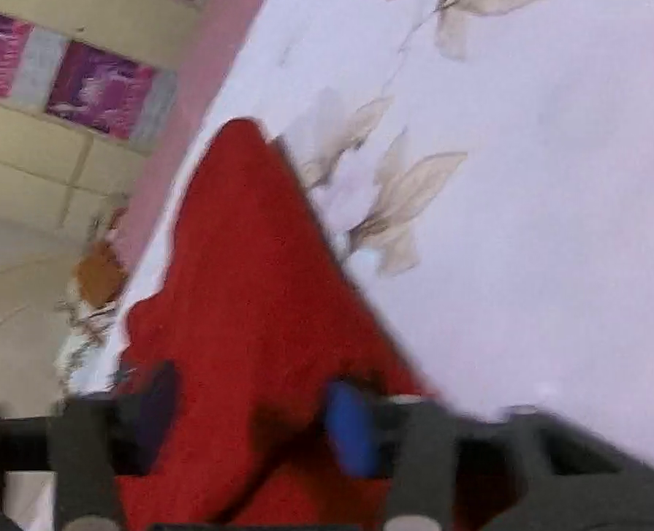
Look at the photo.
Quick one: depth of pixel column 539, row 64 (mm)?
137 mm

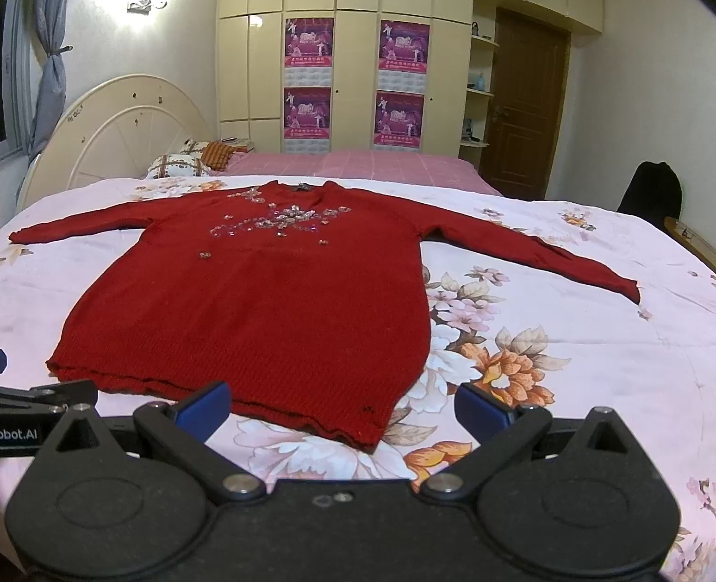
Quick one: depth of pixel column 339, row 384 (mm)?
244 mm

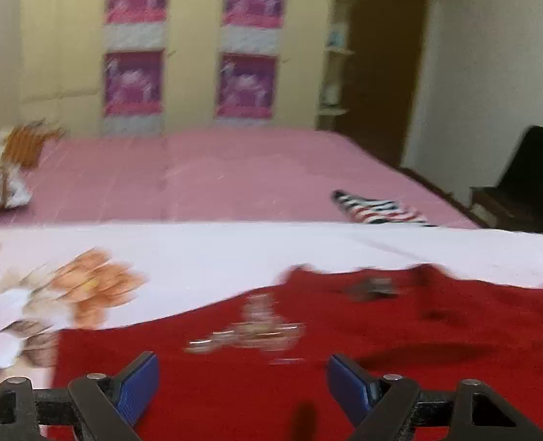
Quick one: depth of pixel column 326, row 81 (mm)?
2922 mm

